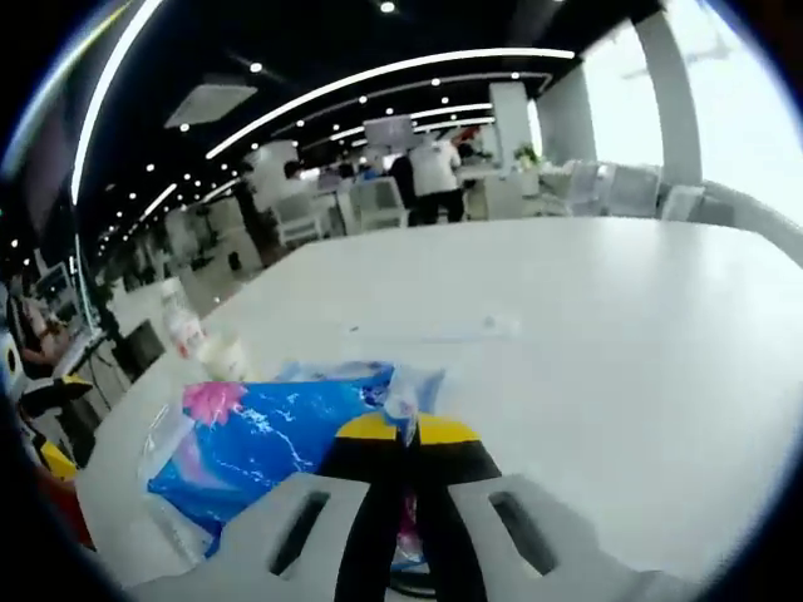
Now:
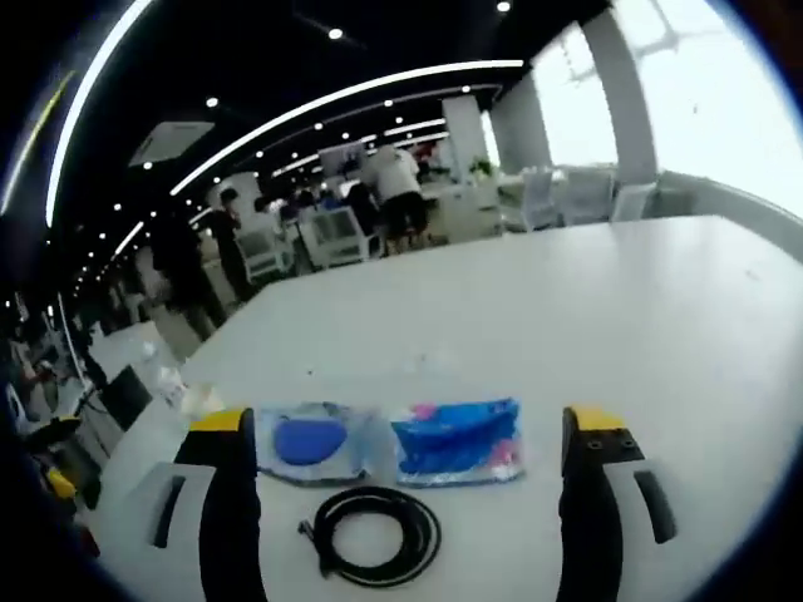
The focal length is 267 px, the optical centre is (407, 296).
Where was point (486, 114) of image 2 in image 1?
[532, 103]
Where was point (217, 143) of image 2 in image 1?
[257, 110]
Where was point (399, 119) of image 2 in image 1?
[445, 100]
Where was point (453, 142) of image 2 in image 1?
[499, 127]
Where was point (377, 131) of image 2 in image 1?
[421, 109]
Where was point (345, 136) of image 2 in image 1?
[389, 111]
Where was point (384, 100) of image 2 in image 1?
[431, 79]
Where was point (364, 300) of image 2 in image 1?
[414, 261]
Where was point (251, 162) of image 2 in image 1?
[291, 131]
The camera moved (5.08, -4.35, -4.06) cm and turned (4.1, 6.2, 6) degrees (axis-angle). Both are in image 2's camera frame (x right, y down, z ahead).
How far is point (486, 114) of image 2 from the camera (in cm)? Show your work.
Match in image 1: (532, 103)
Lens distortion: too large to triangulate
Depth: about 489.2 cm
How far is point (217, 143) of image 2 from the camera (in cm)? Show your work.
Match in image 1: (257, 110)
Lens distortion: too large to triangulate
Depth: about 295.0 cm
